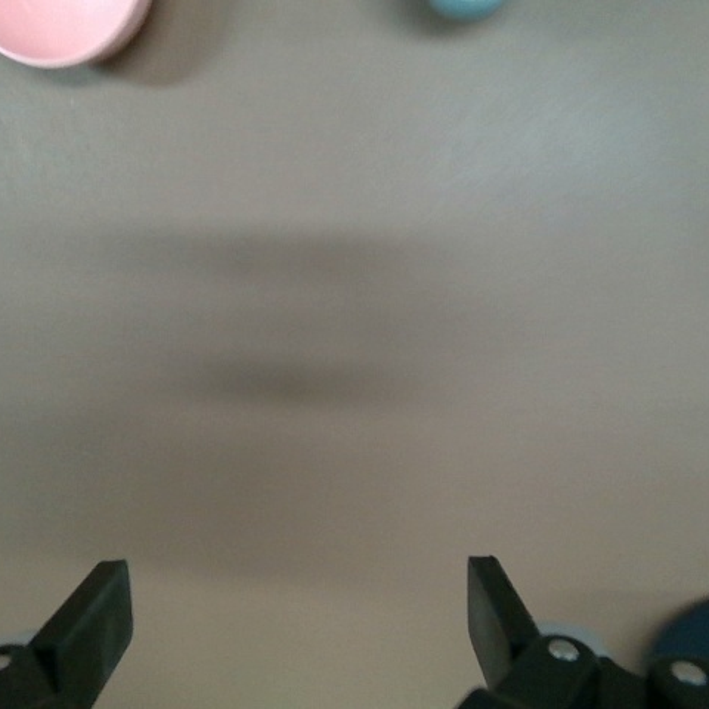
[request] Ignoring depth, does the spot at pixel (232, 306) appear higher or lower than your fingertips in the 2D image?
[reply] Higher
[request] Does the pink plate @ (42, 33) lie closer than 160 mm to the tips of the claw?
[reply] No
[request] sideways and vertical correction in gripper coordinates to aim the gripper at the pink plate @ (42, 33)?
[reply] 186 mm left; 250 mm up
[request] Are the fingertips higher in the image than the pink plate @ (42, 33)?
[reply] No
